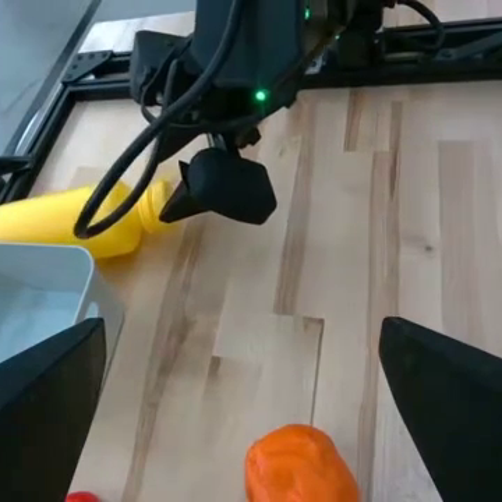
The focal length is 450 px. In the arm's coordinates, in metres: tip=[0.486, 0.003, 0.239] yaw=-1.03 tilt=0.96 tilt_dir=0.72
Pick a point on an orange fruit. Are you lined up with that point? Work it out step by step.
Orange fruit: at (303, 467)
Spot straight below the gripper: (304, 462)
Error right in the picture ≈ -0.001 m
Error up in the picture ≈ -0.003 m
Picture right, in the arm's axes = (cos(yaw), sin(yaw)) = (cos(-1.03), sin(-1.03)) = (0.515, -0.857)
Picture up, in the arm's axes = (-sin(yaw), cos(yaw)) = (0.857, 0.515)
Move = error right × picture right + error up × picture up = -0.001 × (0.515, -0.857) + (-0.003) × (0.857, 0.515) = (-0.003, -0.001) m
Target = tip + move = (0.486, 0.003) + (-0.003, -0.001) = (0.483, 0.002) m
Length of the move = √((-0.003)² + (-0.001)²) = 0.003 m
Lined up (within 0.02 m)? 0.003 < 0.02, so yes
